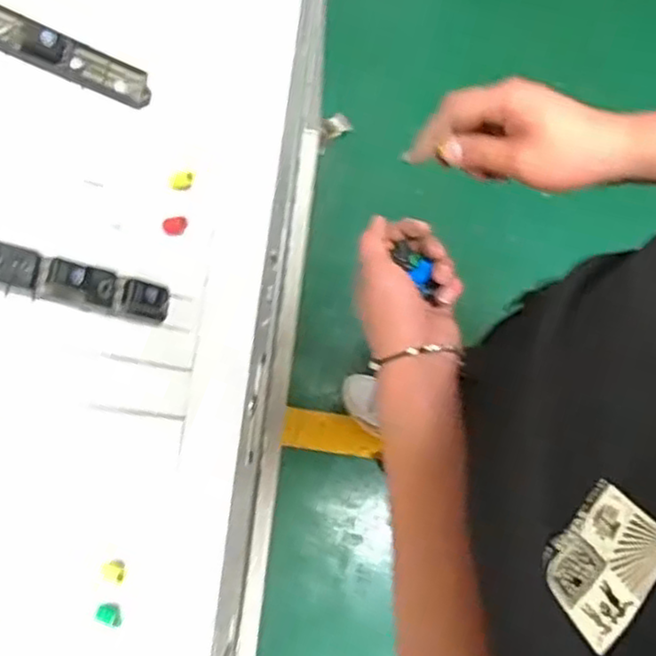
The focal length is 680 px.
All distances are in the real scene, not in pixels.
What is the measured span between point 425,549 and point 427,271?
201mm

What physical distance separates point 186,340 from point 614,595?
0.338 m

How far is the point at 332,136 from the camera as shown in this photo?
157.1 cm

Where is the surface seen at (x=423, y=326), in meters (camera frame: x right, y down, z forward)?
(0.069, -0.002, 0.492)

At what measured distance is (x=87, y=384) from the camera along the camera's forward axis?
458 mm

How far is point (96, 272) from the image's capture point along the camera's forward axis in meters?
0.440

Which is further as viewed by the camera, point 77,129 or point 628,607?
point 77,129

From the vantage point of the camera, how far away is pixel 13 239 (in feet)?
1.386

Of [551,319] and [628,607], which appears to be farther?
[551,319]

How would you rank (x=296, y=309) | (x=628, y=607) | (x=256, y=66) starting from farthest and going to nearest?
(x=296, y=309) > (x=256, y=66) > (x=628, y=607)

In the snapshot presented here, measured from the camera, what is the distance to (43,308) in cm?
43.5

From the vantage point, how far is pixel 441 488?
18.36 inches

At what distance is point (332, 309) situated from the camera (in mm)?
1478

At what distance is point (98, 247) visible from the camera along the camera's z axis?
46.0 centimetres

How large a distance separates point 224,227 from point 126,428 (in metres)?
0.182

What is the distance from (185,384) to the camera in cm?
50.4

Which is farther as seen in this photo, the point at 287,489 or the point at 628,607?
the point at 287,489

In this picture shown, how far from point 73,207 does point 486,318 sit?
1177mm

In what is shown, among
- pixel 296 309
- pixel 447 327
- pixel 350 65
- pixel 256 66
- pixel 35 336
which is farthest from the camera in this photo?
pixel 350 65

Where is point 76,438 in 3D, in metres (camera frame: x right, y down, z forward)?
(-0.169, 0.074, 0.452)

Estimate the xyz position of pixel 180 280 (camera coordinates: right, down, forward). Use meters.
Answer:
(-0.111, -0.036, 0.500)

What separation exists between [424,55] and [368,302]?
1332 mm

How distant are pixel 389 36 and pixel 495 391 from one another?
135.7cm
